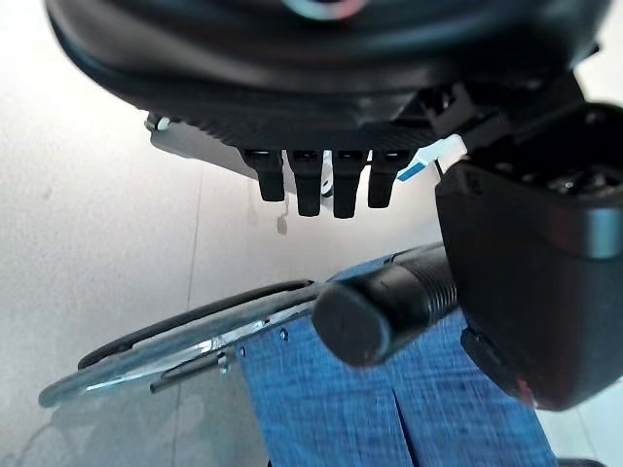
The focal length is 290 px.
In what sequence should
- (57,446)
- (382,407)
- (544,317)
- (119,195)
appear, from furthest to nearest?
1. (119,195)
2. (57,446)
3. (382,407)
4. (544,317)

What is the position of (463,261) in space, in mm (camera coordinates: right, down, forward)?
(36, 4, 77)

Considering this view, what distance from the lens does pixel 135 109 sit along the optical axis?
883 millimetres

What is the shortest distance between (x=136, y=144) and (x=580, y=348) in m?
1.02

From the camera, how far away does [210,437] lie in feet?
2.11

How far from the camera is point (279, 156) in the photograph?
13.0 centimetres

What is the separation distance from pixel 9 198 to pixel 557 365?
2.885ft

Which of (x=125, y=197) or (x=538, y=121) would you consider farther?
(x=125, y=197)

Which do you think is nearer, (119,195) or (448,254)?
(448,254)

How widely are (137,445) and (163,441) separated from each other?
4.5 centimetres

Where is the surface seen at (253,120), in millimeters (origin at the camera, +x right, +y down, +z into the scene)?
(-16, -28, 67)

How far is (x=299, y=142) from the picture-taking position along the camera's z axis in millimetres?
85

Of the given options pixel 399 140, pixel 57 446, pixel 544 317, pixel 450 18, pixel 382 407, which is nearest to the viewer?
pixel 450 18

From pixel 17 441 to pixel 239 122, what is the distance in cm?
70.5

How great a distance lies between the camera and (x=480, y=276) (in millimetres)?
73

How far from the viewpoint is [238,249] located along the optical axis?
90.5cm

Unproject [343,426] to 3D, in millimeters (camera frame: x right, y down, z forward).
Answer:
(18, 189, 305)

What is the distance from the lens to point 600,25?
4.3 cm

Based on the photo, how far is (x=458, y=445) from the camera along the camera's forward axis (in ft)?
0.71

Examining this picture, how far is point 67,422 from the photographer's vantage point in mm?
508

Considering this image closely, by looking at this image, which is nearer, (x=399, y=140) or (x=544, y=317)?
(x=544, y=317)

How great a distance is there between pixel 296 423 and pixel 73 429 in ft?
1.44
